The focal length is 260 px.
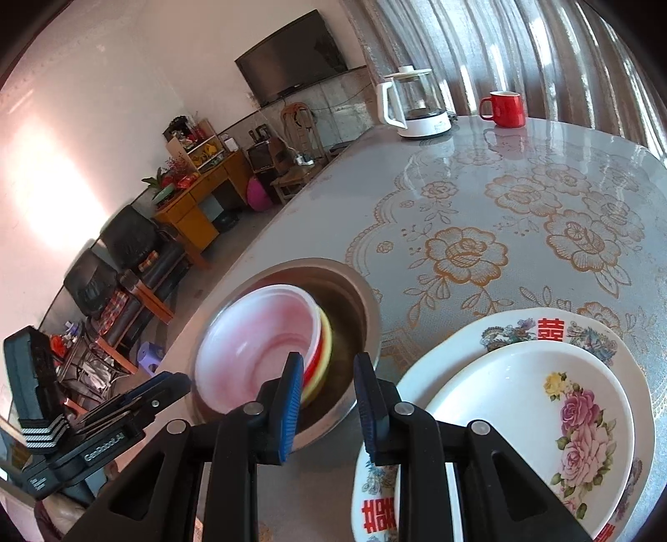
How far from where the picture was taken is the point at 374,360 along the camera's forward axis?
0.468ft

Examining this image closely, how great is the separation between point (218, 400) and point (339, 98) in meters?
2.185

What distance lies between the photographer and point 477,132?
0.419m

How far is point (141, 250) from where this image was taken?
2.077 metres

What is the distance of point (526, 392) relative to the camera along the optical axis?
0.381 feet

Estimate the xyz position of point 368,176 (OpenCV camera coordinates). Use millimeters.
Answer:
(75, -212, 437)

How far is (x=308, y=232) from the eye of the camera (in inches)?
14.86

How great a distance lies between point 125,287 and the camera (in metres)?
1.808

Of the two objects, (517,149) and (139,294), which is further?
(139,294)

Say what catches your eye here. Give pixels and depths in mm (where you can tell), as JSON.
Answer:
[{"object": "glass kettle", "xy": [413, 104]}, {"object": "rose-patterned plate", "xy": [542, 417]}, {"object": "red mug", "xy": [505, 109], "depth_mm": 368}, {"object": "steel bowl", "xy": [371, 309], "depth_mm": 170}]

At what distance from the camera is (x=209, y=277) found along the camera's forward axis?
88.84 inches

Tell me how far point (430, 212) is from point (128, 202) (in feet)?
10.003

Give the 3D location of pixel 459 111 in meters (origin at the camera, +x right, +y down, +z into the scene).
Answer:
(0.857, -1.172, 1.205)

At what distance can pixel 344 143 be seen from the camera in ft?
6.215

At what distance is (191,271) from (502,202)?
2897 millimetres

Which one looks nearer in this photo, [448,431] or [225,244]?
[448,431]

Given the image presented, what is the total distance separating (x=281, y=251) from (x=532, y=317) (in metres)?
0.326
